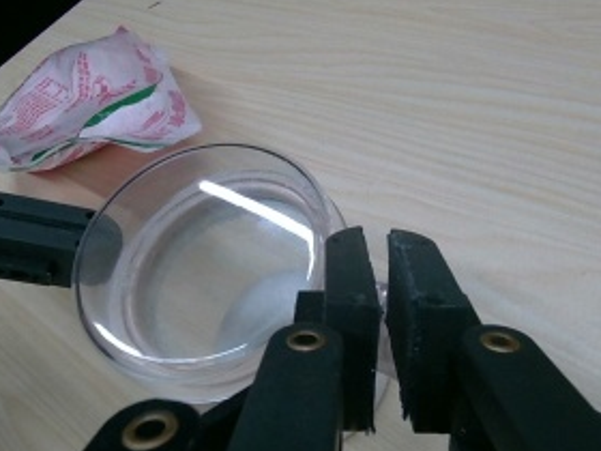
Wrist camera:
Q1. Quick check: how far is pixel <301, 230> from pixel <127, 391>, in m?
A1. They're about 0.15 m apart.

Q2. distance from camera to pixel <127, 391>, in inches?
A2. About 9 in.

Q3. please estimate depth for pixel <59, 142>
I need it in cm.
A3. Depth: 28 cm.

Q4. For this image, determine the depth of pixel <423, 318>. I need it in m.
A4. About 0.07 m from the camera.

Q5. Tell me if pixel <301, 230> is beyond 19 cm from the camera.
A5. no

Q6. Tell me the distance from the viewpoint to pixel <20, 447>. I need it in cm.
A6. It's 24 cm away.

